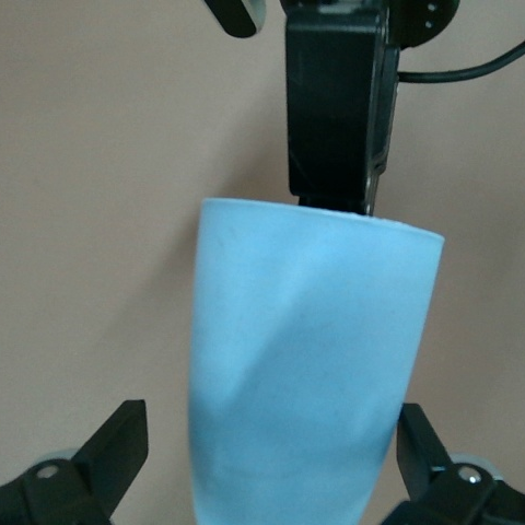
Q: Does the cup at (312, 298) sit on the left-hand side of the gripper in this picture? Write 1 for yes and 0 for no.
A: 0
